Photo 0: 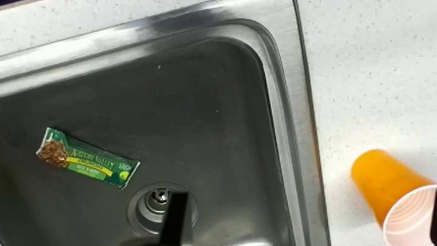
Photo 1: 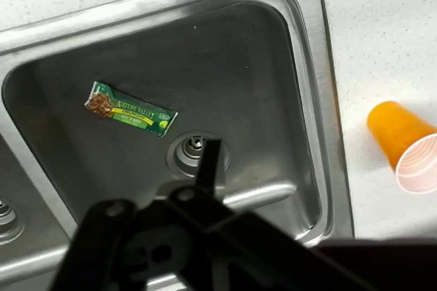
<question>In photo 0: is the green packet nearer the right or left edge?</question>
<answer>Left.</answer>
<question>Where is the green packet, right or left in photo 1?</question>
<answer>Left.</answer>
